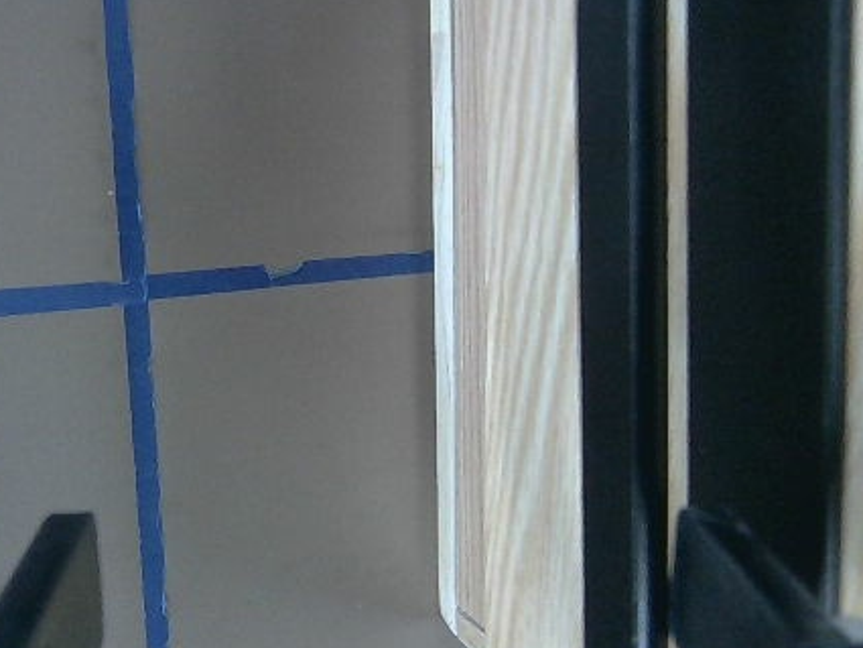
What's the horizontal offset of the handle located at x=622, y=334 from the tool tip in this view, in cm?
right by 3.3
Please tell me how far I should go up or down in the tool frame to center on the handle located at x=622, y=334. Use cm.
up by 3.9
For this image, determine the depth of the handle located at x=622, y=334. Use cm. Number only.
13.6
